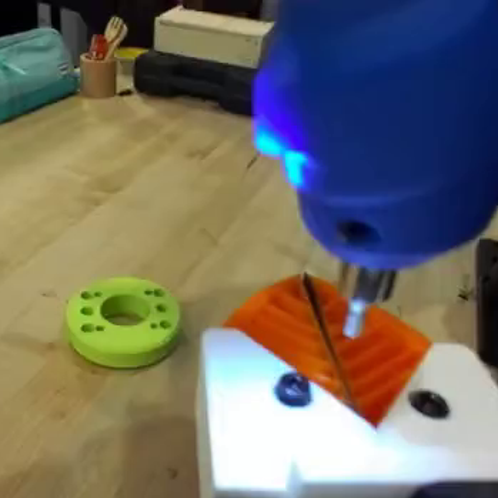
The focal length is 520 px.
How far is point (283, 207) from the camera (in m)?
0.598
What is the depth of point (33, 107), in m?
0.792
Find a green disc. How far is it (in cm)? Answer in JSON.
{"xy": [123, 308], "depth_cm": 41.6}
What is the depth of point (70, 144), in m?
0.694
